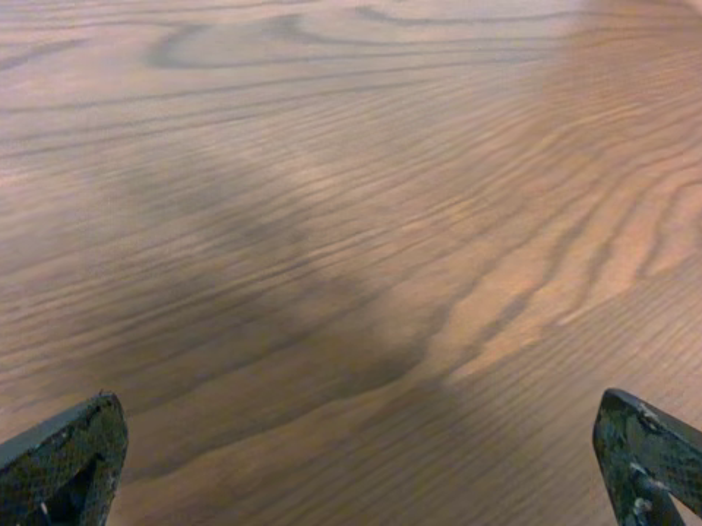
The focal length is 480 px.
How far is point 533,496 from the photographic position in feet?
0.657

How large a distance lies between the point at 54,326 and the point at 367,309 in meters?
0.138

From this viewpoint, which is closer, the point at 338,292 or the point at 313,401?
the point at 313,401

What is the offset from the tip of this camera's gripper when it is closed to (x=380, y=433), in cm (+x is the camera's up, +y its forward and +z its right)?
(-3.8, 10.7, 1.3)

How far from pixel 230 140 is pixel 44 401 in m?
0.164

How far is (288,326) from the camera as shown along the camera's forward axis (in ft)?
0.724

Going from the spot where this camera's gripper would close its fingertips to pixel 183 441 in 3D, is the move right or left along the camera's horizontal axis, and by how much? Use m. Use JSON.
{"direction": "left", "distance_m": 0.065}

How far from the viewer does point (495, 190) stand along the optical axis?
29.8cm

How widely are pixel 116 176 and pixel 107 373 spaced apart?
0.356ft

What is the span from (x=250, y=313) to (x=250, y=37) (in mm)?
218

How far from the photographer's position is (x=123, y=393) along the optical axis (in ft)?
0.626

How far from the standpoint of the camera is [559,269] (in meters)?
0.273

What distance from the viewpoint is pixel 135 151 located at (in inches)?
10.21

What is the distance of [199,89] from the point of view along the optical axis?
0.969 feet

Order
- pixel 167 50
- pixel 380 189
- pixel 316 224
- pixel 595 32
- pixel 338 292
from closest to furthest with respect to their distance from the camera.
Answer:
pixel 338 292 < pixel 316 224 < pixel 380 189 < pixel 167 50 < pixel 595 32

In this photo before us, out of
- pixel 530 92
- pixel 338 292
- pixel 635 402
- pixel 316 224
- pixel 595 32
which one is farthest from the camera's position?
pixel 595 32

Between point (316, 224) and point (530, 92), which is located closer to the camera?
point (316, 224)

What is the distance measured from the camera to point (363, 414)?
20.5cm

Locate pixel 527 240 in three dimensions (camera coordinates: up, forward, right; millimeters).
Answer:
(13, 280, 104)

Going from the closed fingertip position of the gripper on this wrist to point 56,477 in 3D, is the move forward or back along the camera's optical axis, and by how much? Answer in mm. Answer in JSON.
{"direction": "back", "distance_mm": 20}

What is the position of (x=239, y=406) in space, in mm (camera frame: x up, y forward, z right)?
(-60, 197, -46)

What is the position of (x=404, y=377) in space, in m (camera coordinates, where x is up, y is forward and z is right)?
(-0.053, 0.218, 0.024)

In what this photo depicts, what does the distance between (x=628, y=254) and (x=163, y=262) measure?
0.268 metres

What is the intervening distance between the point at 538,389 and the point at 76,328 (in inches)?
8.35

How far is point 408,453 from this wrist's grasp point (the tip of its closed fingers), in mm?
117

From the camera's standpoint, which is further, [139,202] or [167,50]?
[167,50]

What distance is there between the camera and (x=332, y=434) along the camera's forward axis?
7.80 inches
